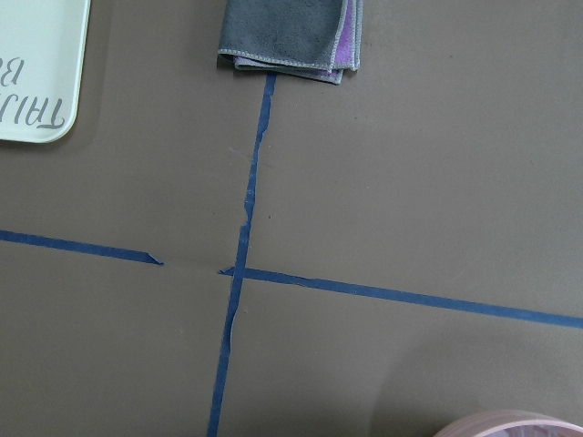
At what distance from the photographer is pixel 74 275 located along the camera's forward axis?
41.2cm

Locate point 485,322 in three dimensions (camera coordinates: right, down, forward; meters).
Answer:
(0.187, 0.102, 0.408)

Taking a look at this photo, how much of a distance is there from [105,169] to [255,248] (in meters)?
0.168

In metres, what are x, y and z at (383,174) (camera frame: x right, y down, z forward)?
(0.089, -0.042, 0.416)

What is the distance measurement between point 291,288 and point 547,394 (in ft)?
0.872

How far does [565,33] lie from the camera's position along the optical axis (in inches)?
16.57

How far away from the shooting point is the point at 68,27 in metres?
0.424

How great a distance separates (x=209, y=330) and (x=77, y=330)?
128 mm

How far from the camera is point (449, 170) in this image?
41.5 cm

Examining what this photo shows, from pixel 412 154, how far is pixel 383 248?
0.097m

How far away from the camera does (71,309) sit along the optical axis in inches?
16.14

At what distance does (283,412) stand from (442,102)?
1.118 feet

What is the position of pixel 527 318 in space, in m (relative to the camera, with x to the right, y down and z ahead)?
(0.228, 0.098, 0.408)

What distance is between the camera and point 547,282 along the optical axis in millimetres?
409

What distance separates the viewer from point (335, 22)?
40.9 centimetres

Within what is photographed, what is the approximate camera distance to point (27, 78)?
42.1 centimetres

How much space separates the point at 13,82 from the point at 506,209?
506 mm

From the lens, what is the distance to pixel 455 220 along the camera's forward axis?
1.355ft
